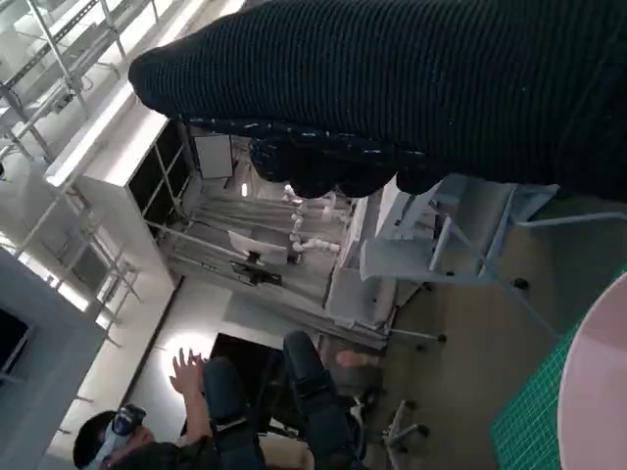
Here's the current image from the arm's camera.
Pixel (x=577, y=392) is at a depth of 282 millimeters.
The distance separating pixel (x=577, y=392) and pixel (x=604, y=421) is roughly 23 millimeters.
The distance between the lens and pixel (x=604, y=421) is 274 millimeters.
